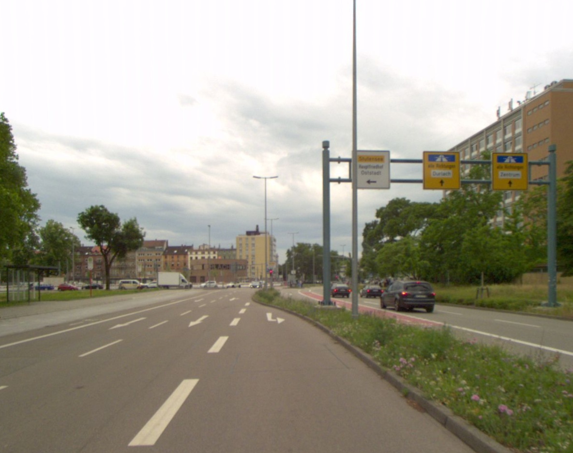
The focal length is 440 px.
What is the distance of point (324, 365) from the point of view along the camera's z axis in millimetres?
8434

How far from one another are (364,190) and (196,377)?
14354 millimetres

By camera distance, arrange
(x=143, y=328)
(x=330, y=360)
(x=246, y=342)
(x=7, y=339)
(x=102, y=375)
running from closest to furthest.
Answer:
(x=102, y=375) → (x=330, y=360) → (x=246, y=342) → (x=7, y=339) → (x=143, y=328)

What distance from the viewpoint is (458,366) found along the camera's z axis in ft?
22.6

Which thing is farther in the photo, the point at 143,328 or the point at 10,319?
the point at 10,319

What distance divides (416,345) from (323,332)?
14.3ft

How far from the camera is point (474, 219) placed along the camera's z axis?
165 feet

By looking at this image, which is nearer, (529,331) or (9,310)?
(529,331)

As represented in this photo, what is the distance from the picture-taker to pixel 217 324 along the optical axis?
17.1m

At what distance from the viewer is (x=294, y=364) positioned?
869cm

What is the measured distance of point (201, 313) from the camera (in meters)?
22.7

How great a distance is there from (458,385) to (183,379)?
176 inches

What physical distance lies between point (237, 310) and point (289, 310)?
4.09 m

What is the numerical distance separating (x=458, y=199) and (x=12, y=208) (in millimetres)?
43374

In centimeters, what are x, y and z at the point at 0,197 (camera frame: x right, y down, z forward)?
(-1731, -173, 2603)

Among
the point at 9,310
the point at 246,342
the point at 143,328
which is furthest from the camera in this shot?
the point at 9,310

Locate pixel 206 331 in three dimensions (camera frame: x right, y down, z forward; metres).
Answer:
(-2.86, 3.70, 15.06)

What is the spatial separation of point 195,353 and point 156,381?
113 inches

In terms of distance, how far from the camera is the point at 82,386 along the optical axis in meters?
7.05

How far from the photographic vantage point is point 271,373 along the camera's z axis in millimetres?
7746

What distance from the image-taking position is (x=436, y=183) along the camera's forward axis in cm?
2078

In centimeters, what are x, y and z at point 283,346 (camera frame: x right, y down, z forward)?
(-12, 311, 1105)

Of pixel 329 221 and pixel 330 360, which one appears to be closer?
pixel 330 360
